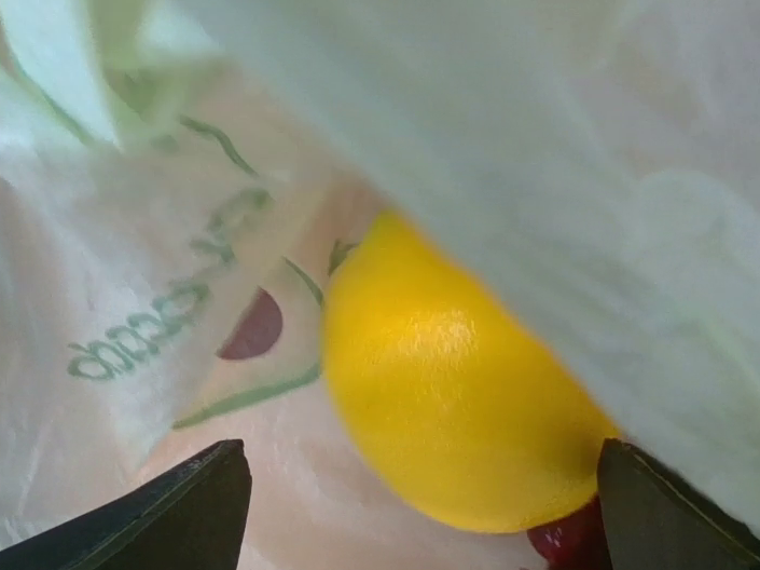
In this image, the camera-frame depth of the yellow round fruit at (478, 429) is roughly 5.7 inches.
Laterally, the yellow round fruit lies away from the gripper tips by 0.5 inches right.
